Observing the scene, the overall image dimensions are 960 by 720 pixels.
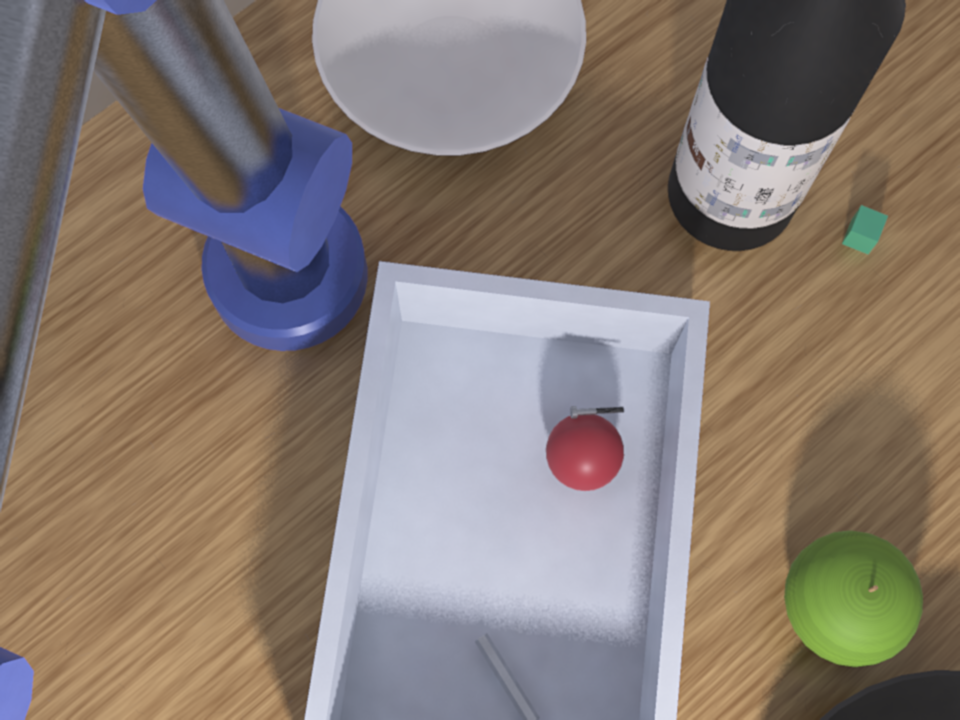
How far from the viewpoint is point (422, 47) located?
907 millimetres

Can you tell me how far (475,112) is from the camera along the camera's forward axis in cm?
89.1

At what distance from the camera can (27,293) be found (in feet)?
1.412

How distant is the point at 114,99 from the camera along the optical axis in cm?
107.3

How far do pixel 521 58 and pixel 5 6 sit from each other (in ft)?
1.807

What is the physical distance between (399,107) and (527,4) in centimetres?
11.6

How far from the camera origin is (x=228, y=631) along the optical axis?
79.0 centimetres

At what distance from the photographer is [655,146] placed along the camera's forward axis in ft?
2.916

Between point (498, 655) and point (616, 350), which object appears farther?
point (616, 350)

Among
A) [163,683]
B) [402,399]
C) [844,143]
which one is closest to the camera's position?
[163,683]

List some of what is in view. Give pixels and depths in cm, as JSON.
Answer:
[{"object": "bowl", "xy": [449, 67], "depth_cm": 90.2}, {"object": "ball", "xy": [585, 452], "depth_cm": 77.3}]

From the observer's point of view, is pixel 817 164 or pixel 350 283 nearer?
pixel 817 164

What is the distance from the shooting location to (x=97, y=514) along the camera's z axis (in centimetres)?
81.1

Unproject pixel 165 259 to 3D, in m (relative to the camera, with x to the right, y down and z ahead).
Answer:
(-0.210, -0.067, 0.863)

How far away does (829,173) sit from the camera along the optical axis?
88.3 centimetres

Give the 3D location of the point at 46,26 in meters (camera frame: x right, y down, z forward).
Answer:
(-0.133, -0.102, 0.398)

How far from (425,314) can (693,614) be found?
0.824 ft

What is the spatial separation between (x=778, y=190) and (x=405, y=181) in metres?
0.253
